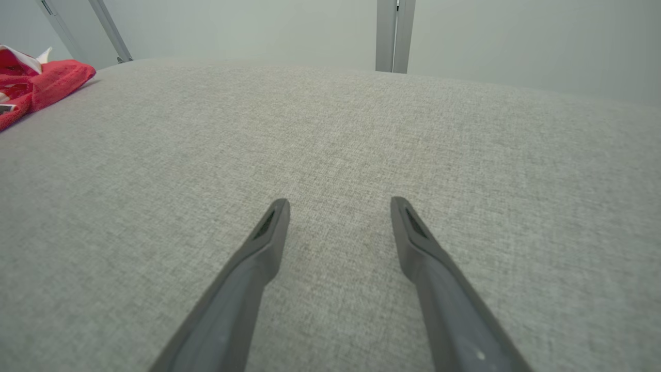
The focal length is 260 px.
distance camera pixel (113, 285)
Measure in centimetres.
Answer:
About 10.1 centimetres.
Which has more distance from the camera: the garment at (47, 82) or pixel (334, 266)?
Answer:
It would be the garment at (47, 82).
Where along the depth axis is pixel (615, 228), counting from the camera? Measure in centimetres.
Answer:
Close to 10.0 centimetres.
